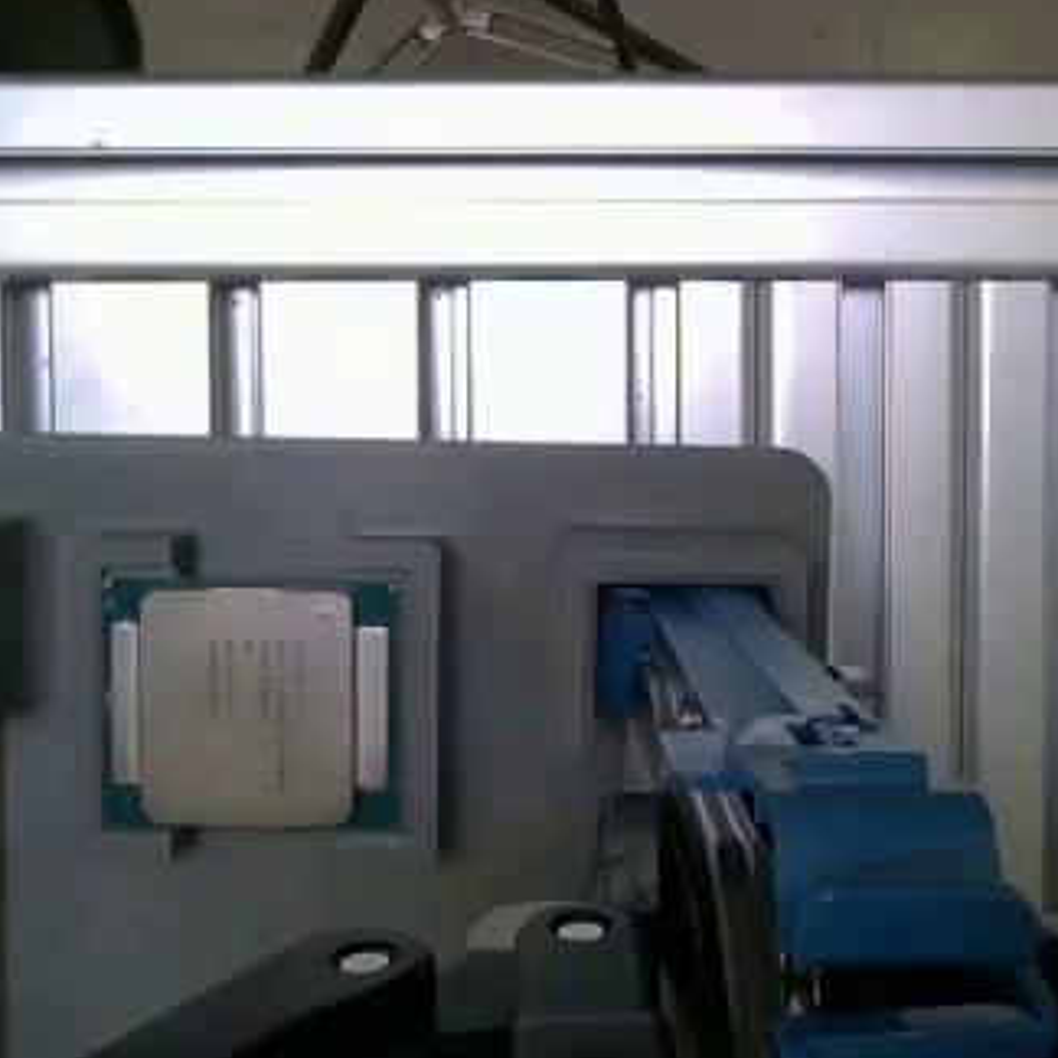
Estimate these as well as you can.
Input: Would the small silver chip seen at (246, 667) go between two walls 0.95in apart?
Output: Nope
Input: Work out how far the small silver chip seen at (246, 667) is from the camera's viewpoint.
Output: Estimated at 8.8in.
